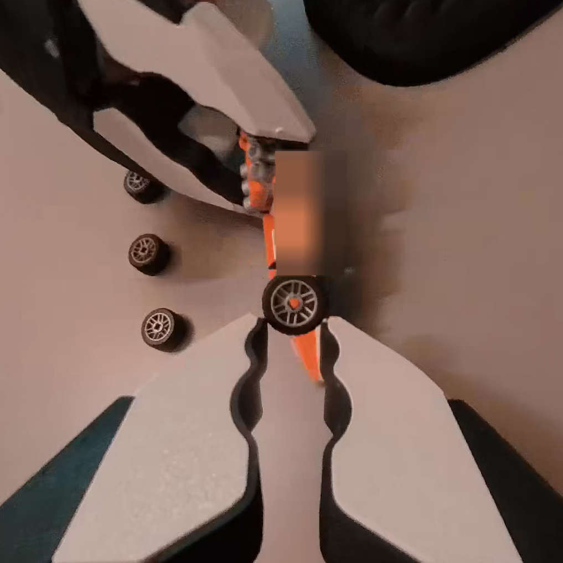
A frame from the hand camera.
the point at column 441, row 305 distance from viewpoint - 19.2 centimeters
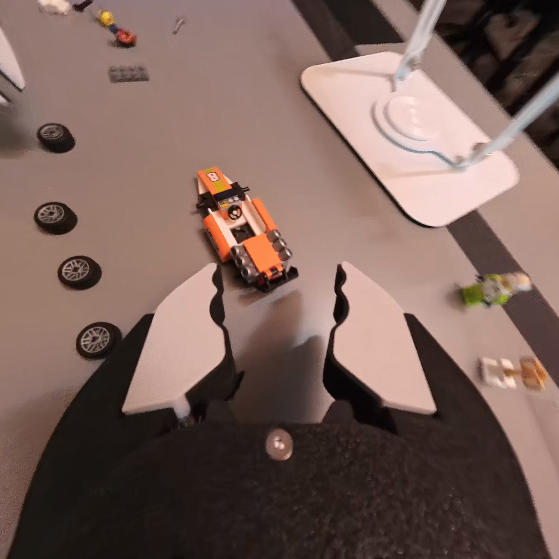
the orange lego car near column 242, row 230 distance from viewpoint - 18.3 centimeters
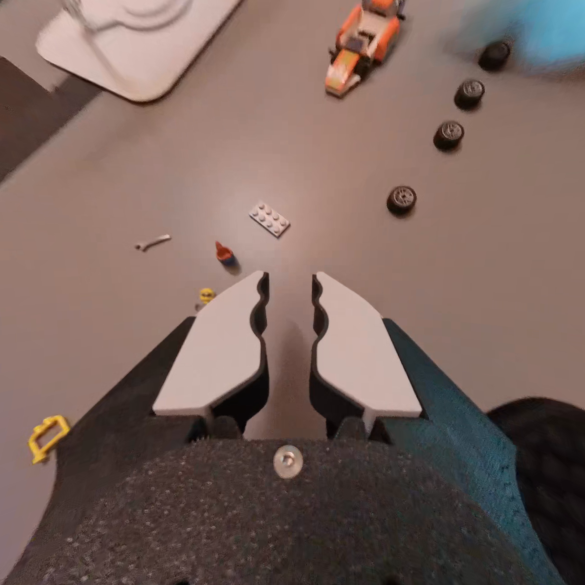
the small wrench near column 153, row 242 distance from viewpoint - 20.5 centimeters
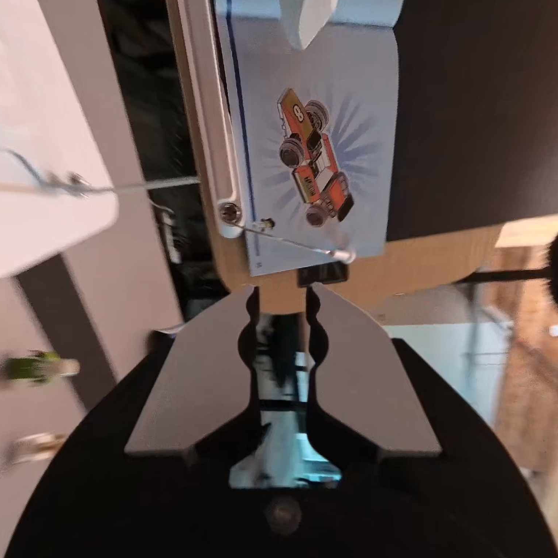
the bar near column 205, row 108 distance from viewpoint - 15.8 centimeters
